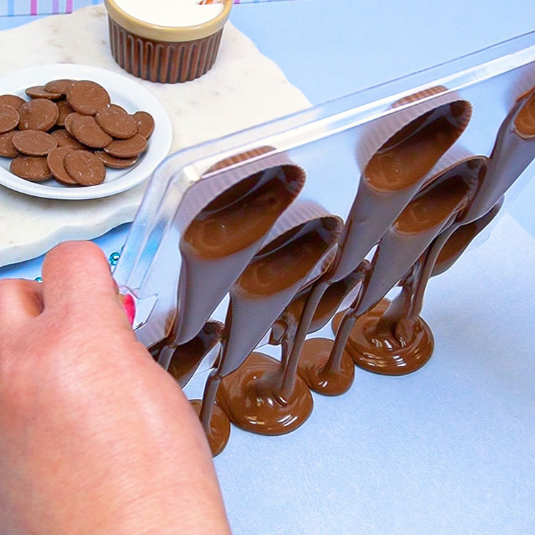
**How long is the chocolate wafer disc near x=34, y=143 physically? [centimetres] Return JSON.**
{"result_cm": 2.4}

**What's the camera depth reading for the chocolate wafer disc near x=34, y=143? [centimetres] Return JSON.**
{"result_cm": 65.6}

